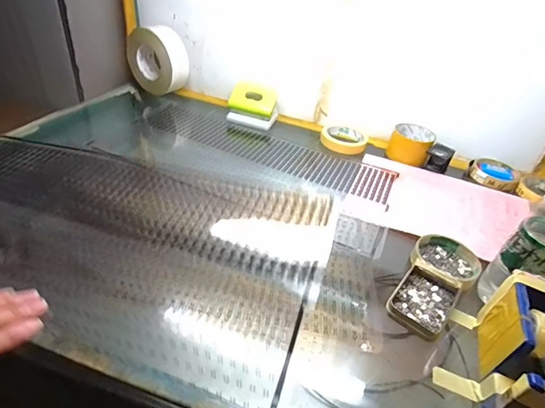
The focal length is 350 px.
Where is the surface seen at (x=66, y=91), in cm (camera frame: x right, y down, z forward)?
(-62.0, -34.0, 103.8)

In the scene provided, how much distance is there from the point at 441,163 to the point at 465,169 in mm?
78

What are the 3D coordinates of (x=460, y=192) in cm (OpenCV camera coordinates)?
(33.0, -2.0, 61.2)

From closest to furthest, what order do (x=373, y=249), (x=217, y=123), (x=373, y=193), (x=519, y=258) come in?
(x=519, y=258) → (x=373, y=249) → (x=373, y=193) → (x=217, y=123)

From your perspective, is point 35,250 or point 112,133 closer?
point 35,250

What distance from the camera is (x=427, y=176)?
0.636 metres

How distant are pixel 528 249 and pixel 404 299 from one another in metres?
0.135

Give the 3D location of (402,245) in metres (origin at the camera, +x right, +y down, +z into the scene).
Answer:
(0.181, 0.057, 0.481)

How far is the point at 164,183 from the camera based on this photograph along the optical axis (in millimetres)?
585

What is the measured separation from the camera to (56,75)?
98.4 centimetres

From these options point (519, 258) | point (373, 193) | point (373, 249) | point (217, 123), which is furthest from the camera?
point (217, 123)

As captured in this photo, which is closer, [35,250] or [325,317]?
[325,317]

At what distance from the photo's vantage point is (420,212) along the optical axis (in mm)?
542

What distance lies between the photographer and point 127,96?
29.73 inches

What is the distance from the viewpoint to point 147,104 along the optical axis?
2.533 ft

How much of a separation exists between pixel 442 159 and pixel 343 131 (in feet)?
0.651

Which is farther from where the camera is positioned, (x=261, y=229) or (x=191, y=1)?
(x=191, y=1)

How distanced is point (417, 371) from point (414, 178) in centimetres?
31.7

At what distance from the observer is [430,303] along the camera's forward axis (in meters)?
0.402

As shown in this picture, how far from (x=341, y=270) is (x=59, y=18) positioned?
0.841 metres

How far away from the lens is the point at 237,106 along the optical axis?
696 mm

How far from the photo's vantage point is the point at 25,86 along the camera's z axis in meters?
1.011

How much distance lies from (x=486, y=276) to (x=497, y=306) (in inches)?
3.50
